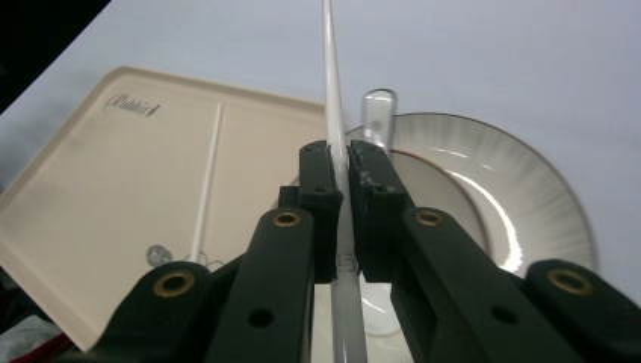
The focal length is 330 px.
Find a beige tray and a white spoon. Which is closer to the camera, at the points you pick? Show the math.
Beige tray: pixel (91, 220), depth ≈ 34.0 cm
White spoon: pixel (378, 109), depth ≈ 17.5 cm
Comparison: 17.5 < 34.0
Answer: white spoon
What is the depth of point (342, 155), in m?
0.110
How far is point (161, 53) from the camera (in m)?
0.469
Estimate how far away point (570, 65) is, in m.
0.244
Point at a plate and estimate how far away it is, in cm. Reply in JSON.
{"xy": [522, 197], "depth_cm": 19.8}
